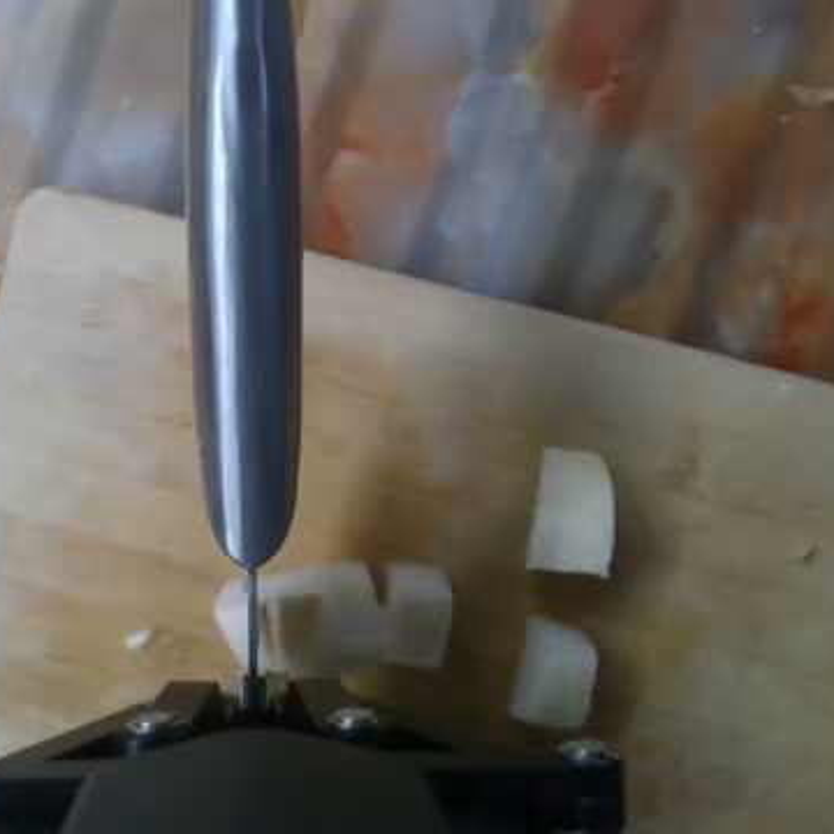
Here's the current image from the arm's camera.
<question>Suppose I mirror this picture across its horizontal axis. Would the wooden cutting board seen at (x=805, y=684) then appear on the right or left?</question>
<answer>right</answer>
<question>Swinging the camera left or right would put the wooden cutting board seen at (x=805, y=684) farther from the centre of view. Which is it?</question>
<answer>left</answer>
